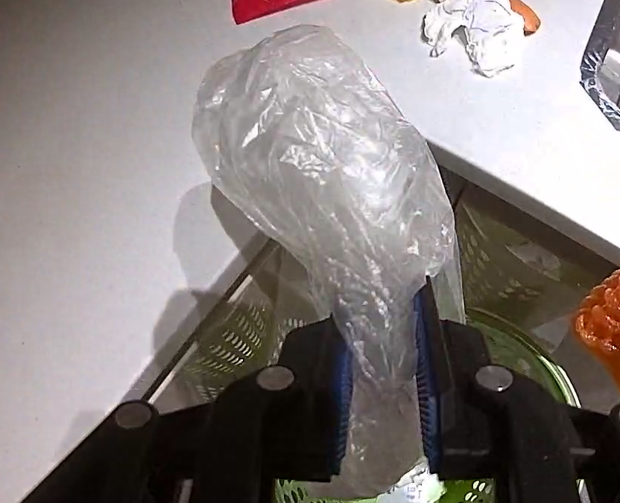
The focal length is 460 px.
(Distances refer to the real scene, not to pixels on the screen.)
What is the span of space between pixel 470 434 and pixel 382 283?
4.8cm

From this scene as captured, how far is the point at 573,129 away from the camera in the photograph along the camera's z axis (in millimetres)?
253

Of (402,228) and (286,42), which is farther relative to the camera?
(286,42)

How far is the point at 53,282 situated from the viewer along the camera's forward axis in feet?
0.80

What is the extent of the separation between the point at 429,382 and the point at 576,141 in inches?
9.45

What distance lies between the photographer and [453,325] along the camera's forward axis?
0.10 m

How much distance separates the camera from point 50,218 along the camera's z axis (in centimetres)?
26.4

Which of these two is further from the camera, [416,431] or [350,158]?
[350,158]

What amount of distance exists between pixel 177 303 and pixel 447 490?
48.9 centimetres

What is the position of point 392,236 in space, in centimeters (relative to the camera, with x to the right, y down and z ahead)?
(2.1, -0.4, 11.9)

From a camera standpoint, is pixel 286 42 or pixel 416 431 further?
pixel 286 42

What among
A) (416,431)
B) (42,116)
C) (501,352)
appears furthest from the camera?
(501,352)

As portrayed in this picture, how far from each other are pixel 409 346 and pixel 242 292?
0.503 ft

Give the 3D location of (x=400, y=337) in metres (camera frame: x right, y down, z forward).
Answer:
(0.021, 0.021, 0.106)

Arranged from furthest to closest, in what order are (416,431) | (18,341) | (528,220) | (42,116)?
(42,116) > (528,220) > (18,341) > (416,431)

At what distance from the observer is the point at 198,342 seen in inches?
9.59

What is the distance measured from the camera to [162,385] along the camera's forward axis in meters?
0.24

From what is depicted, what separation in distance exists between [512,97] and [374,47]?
10.2 cm

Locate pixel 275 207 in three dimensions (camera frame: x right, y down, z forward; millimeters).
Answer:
(-10, -12, 129)

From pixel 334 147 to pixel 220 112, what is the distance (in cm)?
4.0

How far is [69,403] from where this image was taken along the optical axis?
215 mm

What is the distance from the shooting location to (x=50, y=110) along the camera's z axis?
0.30 metres

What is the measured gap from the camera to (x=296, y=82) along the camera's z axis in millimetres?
135
